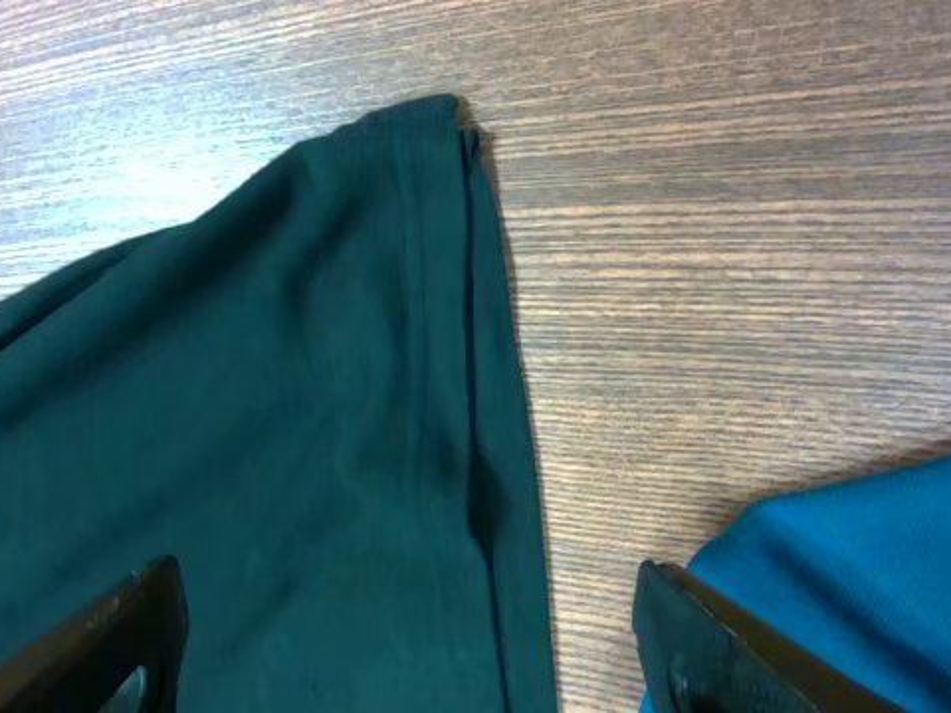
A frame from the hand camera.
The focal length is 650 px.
Right now, the cloth seen at (x=234, y=403) is 13.7 centimetres from the gripper tips.
The blue fabric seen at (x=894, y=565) has a depth from the camera of 14.5 centimetres.
The TCP must translate sideways to align with the blue fabric, by 10.7 centimetres to the right.
